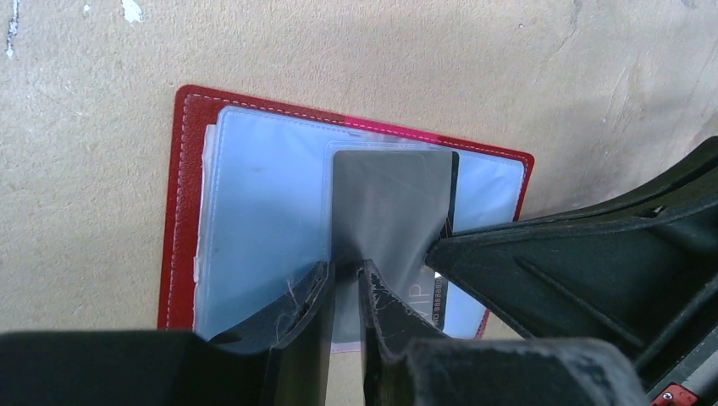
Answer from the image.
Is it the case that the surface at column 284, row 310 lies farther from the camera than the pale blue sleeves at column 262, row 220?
Nope.
